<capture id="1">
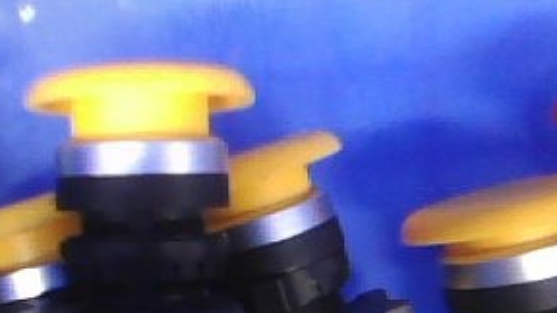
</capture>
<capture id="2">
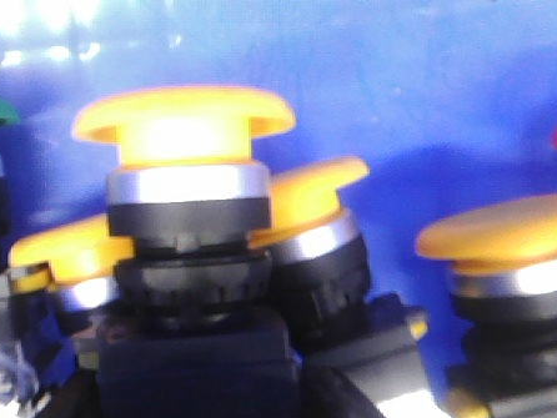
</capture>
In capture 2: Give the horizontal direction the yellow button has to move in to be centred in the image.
right
